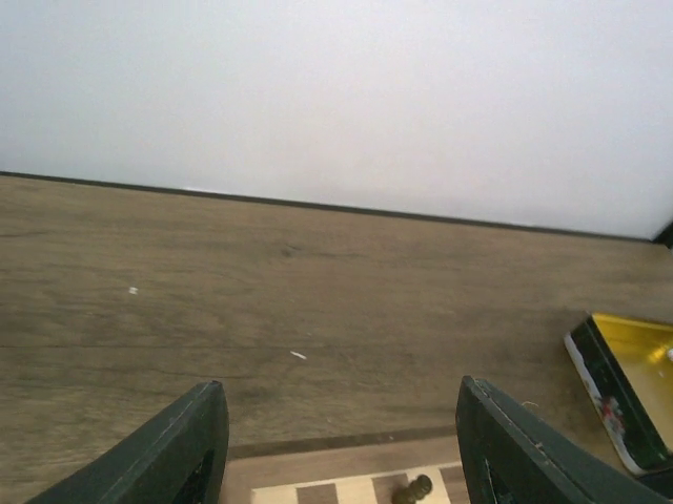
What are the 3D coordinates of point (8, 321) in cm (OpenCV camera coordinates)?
(-29.9, 6.0, 36.7)

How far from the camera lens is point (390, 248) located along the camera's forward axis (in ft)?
1.88

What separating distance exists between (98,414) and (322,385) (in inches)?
7.56

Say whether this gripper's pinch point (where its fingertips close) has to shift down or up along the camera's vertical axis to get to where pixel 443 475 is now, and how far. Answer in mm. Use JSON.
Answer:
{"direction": "down", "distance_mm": 150}

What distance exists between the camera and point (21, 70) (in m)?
0.44

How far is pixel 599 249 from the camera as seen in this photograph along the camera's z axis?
2.339 feet

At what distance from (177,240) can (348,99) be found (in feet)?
0.90

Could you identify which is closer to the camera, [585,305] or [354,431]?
[354,431]

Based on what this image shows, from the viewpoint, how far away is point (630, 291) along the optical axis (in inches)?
25.41

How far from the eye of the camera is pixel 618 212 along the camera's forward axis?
754mm

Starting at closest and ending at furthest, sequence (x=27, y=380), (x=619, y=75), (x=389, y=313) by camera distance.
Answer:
1. (x=27, y=380)
2. (x=389, y=313)
3. (x=619, y=75)

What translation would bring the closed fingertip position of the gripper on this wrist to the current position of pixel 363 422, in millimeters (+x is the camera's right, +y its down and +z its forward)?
(20, 122, 289)

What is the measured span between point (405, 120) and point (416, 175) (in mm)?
98

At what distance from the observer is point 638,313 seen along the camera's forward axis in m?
0.61

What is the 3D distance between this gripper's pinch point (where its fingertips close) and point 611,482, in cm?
5.5

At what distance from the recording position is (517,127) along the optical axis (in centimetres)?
58.7

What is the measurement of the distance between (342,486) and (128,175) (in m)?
0.47

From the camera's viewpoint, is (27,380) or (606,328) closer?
(27,380)

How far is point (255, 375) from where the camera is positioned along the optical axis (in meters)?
0.39

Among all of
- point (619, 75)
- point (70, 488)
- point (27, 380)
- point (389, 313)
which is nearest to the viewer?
point (70, 488)

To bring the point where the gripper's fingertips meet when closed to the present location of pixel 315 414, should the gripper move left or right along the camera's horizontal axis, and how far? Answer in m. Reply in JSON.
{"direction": "left", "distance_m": 0.023}

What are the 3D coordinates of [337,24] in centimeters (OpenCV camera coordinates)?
(-0.4, -25.6, 45.3)

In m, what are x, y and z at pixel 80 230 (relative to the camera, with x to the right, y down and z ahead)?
(-0.293, -0.028, 0.459)

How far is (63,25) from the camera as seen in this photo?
41.5 cm

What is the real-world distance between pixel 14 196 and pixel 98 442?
1.057 feet

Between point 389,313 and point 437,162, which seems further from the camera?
point 437,162

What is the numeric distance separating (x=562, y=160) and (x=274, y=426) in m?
0.58
